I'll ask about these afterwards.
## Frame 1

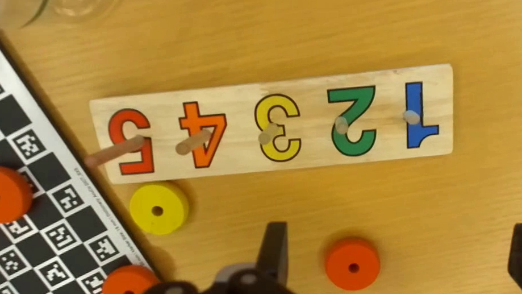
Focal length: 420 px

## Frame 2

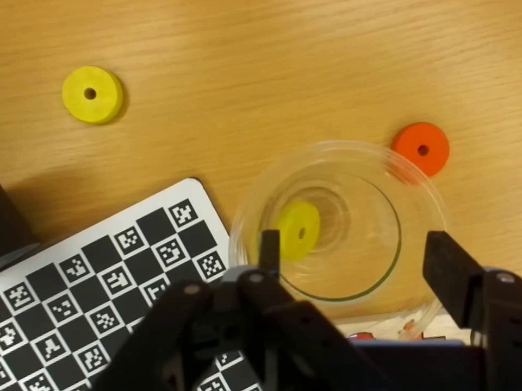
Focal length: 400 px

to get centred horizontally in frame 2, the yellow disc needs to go right.
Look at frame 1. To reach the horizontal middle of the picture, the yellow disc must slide right.
